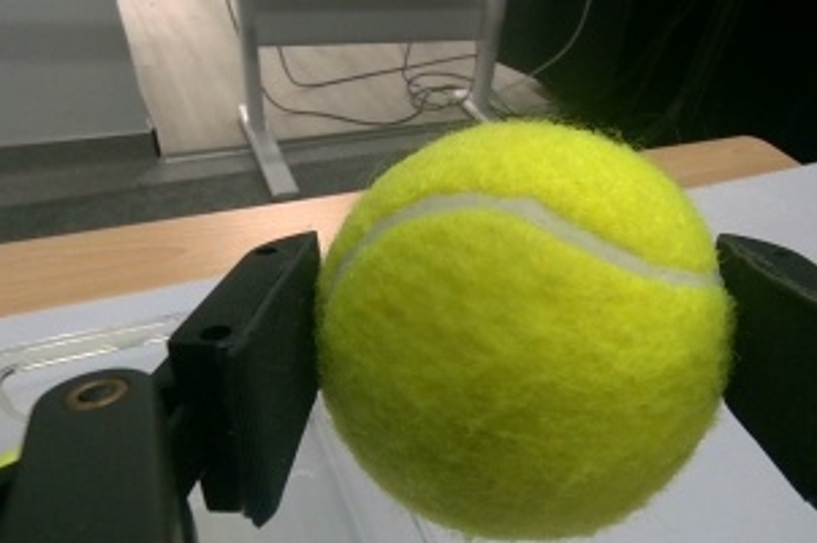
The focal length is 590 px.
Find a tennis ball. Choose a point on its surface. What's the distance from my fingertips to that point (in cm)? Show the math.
Where the fingertips would meet: at (503, 300), depth ≈ 10.8 cm
Tennis ball: at (527, 310), depth ≈ 8.0 cm
Ahead = object depth − fingertip depth = 8.0 − 10.8 = -2.8 cm
Right of the fingertips ≈ 0.2 cm
Down from the fingertips ≈ 0.3 cm
Total distance = √(ahead² + right² + down²) = √((-2.8)² + 0.2² + 0.3²) = 2.8 cm
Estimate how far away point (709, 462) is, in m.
0.323
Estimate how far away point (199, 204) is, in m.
1.566
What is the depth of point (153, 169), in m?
1.644
